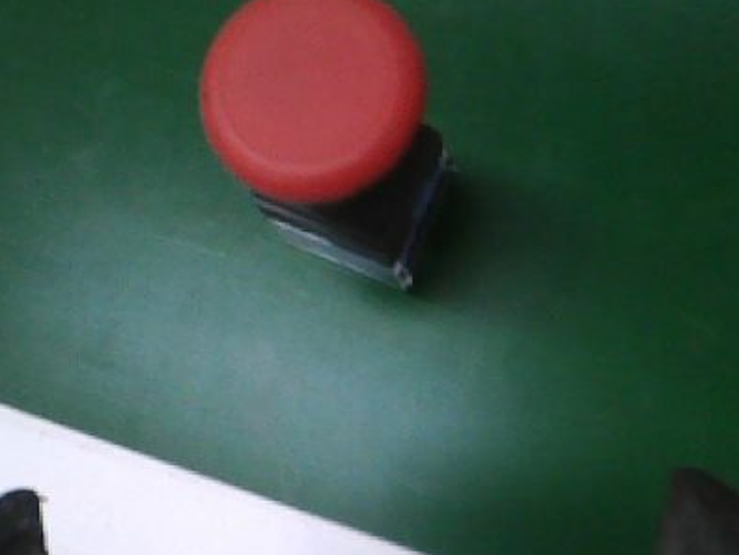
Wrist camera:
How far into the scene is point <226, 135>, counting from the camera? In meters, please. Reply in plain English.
Its depth is about 0.147 metres.
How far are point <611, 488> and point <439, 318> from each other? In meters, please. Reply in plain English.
Straight line: 0.054 metres.
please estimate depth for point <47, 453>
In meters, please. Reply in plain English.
0.294 metres.
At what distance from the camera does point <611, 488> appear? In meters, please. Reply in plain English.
That's 0.203 metres.
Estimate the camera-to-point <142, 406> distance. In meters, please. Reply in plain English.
Close to 0.220 metres.
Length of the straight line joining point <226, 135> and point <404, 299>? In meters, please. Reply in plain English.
About 0.083 metres apart.
